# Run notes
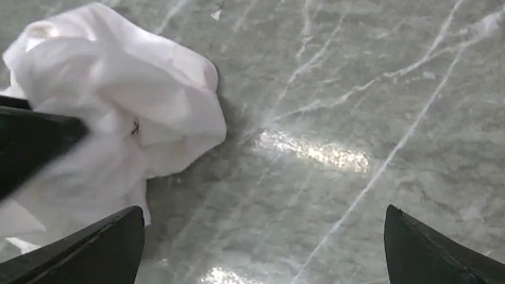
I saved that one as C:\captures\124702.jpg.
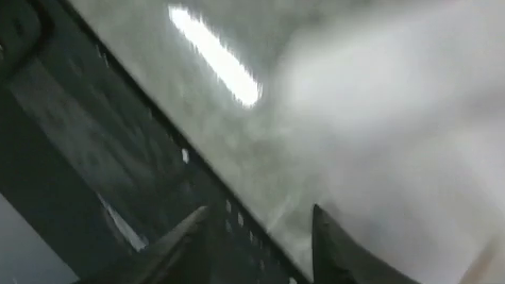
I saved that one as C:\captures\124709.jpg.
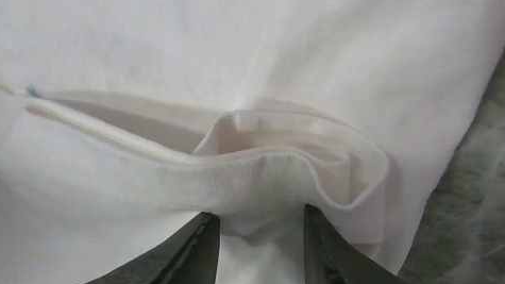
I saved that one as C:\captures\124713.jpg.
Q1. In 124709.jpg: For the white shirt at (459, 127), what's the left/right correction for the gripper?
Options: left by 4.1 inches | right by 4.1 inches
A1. right by 4.1 inches

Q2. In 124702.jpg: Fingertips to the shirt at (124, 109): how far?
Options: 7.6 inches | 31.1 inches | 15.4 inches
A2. 7.6 inches

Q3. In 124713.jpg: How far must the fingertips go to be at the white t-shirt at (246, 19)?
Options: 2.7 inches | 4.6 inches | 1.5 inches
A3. 2.7 inches

